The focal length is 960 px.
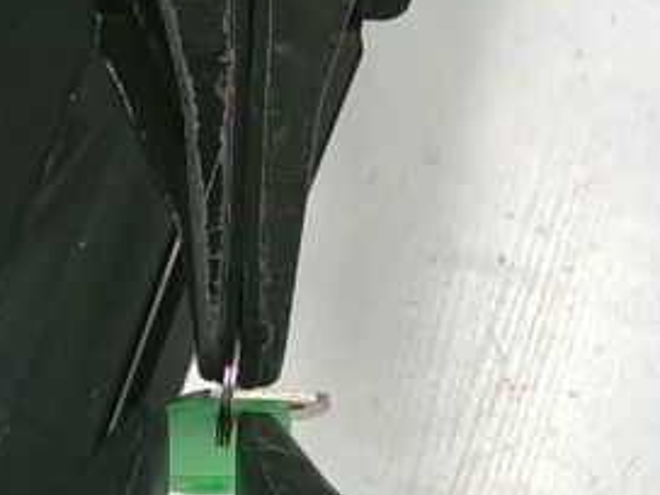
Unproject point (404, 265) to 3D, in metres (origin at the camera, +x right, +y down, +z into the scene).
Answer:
(0.029, 0.008, 0.400)

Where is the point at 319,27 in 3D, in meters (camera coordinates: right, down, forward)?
(-0.002, -0.030, 0.133)

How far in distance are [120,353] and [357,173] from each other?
0.410ft

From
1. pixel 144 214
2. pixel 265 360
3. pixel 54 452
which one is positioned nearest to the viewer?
pixel 265 360

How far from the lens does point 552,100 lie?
42.2cm

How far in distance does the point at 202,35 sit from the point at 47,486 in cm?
28.7

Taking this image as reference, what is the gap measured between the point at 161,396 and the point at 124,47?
23.5 cm

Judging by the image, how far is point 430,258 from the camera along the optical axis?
1.316ft

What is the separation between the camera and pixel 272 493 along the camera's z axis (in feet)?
0.346

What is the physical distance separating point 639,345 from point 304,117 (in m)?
0.293

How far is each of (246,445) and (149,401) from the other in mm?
265

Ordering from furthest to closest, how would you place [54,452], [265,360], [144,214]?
1. [144,214]
2. [54,452]
3. [265,360]

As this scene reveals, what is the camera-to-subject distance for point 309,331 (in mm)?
391

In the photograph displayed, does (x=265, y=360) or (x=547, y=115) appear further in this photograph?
(x=547, y=115)

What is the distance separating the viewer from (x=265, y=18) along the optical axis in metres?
0.132

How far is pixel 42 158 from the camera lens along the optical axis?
1.339ft

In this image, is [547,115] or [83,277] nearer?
[83,277]

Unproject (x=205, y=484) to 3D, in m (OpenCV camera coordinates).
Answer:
(-0.021, 0.040, 0.158)

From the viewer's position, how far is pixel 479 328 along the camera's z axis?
393 millimetres

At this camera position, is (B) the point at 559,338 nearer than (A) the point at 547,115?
Yes

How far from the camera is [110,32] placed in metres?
0.175

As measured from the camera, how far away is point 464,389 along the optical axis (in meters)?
0.386

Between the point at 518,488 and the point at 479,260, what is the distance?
0.093 meters
